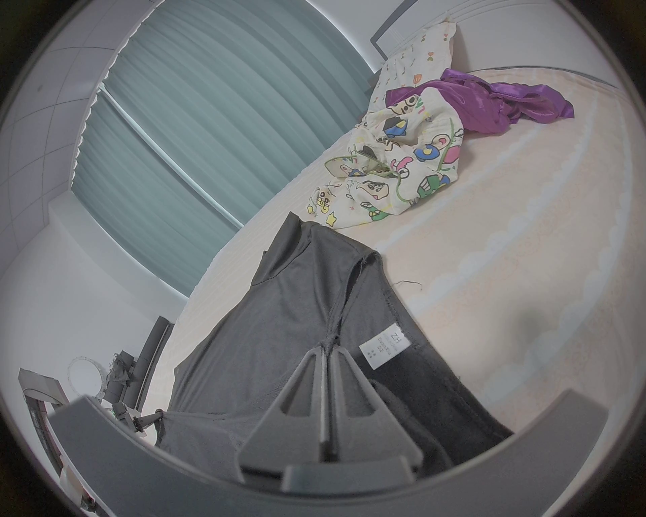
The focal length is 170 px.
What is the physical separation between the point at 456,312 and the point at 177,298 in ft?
9.37

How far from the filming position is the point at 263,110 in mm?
1072

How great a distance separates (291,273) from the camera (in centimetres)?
26.2

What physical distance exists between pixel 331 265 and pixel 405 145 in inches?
7.16

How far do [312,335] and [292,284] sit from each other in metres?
0.10

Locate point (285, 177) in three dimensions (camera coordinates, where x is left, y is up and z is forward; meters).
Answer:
(0.326, 0.710, 1.422)

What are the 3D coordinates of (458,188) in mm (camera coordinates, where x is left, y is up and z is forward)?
(-150, 77, 154)

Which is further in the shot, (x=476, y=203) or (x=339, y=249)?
(x=339, y=249)

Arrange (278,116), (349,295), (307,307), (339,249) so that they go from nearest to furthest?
(349,295), (307,307), (339,249), (278,116)

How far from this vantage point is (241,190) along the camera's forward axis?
1435 mm

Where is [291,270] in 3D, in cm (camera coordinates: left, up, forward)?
(4.9, -1.7, 26.9)

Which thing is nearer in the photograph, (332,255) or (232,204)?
(332,255)

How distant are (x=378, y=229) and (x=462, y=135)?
0.15 meters

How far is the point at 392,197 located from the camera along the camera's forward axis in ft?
0.61

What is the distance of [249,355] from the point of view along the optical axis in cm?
20.4

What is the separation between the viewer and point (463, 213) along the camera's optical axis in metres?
0.13

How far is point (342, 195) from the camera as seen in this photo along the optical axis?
0.879 feet

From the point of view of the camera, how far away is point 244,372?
0.615ft

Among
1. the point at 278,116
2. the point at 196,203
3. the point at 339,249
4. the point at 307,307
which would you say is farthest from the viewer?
the point at 196,203

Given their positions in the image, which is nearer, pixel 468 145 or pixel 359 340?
pixel 359 340

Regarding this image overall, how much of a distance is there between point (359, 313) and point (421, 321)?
0.05 metres

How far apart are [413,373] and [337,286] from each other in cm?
11.1

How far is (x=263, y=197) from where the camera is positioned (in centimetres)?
150.4
